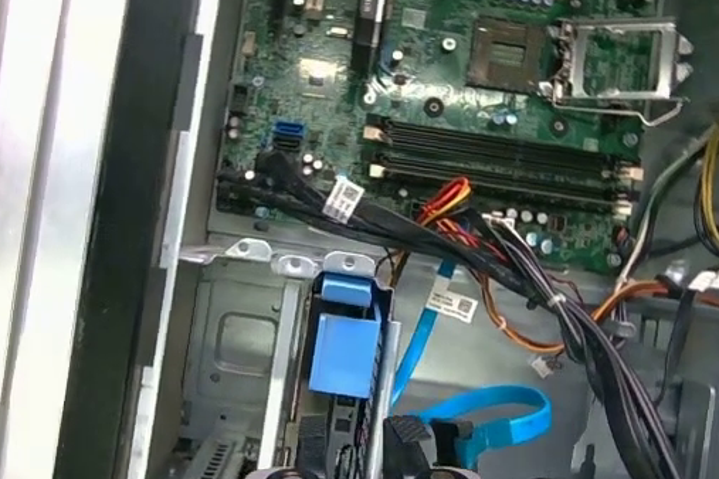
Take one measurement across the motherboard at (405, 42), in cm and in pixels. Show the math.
Actual size ≈ 24.4 cm
Opposite edges: (245, 16), (670, 86)
Apparent size = √((670 − 245)² + (86 − 16)²) = 431 px
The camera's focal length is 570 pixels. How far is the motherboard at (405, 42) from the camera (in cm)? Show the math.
Depth = focal length × actual size ÷ apparent size = 570 × 24.4 ÷ 431 = 32.3 cm
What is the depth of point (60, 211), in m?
0.352
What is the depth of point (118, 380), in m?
0.173
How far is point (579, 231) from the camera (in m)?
0.331
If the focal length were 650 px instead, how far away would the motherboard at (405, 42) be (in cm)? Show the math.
Depth = focal length × actual size ÷ apparent size = 650 × 24.4 ÷ 431 = 36.8 cm
